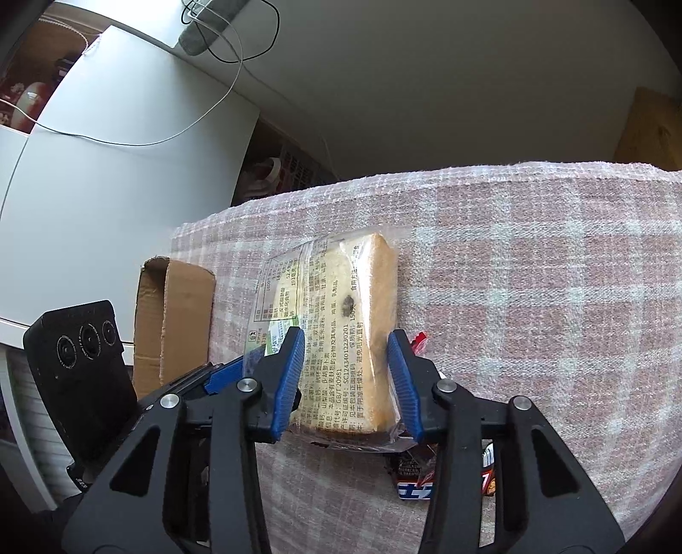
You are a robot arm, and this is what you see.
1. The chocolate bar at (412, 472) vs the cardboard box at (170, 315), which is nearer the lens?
The chocolate bar
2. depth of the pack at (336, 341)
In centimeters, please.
11.8 centimeters
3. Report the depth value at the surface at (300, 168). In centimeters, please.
77.2 centimeters
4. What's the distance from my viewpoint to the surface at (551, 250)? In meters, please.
0.110 meters
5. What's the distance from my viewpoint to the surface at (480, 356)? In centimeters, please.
12.4 centimeters
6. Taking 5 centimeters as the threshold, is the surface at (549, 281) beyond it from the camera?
Yes
